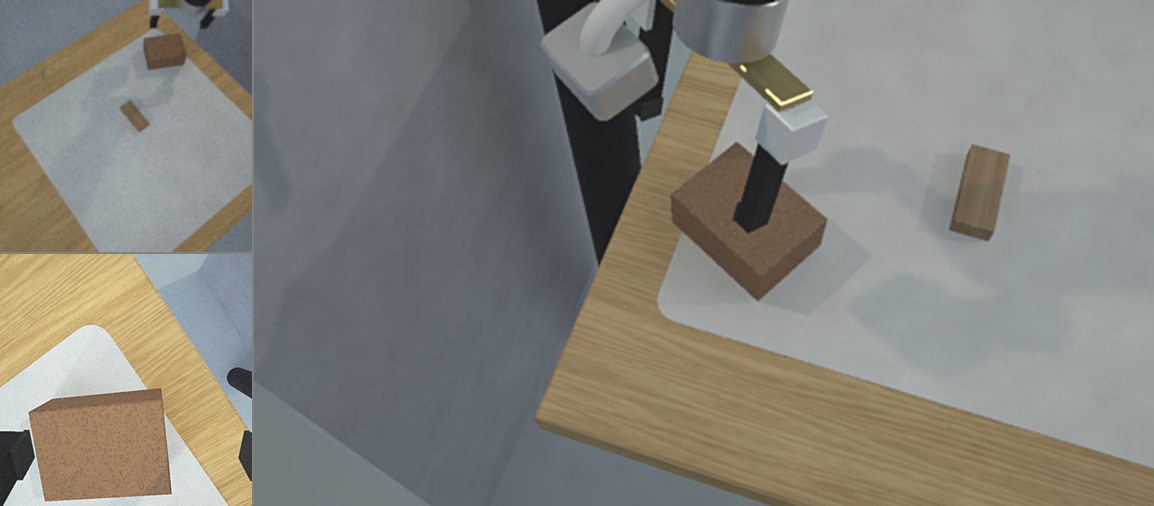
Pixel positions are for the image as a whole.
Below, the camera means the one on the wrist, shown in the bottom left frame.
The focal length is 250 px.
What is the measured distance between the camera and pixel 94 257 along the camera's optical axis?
17.9 centimetres

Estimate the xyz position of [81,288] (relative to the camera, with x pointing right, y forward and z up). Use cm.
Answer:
(-3.2, 18.3, 6.6)

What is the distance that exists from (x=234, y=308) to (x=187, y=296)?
223mm

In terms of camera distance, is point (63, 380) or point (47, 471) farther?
point (63, 380)

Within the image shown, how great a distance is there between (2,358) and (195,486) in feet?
0.589

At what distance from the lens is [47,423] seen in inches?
6.31

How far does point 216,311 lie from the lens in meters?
1.057

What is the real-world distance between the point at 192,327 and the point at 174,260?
28.9cm

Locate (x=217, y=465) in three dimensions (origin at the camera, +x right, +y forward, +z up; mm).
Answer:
(70, 191, -66)

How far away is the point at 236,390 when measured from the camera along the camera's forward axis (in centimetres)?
109.8

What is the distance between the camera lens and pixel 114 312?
183 mm

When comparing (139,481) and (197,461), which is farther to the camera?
(197,461)

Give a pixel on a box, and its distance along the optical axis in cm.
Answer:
[102, 446], 15.8 cm

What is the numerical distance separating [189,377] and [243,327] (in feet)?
2.907

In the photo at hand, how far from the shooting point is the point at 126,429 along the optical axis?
0.154 m

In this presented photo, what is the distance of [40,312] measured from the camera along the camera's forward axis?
0.190 metres

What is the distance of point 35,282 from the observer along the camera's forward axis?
0.613 ft
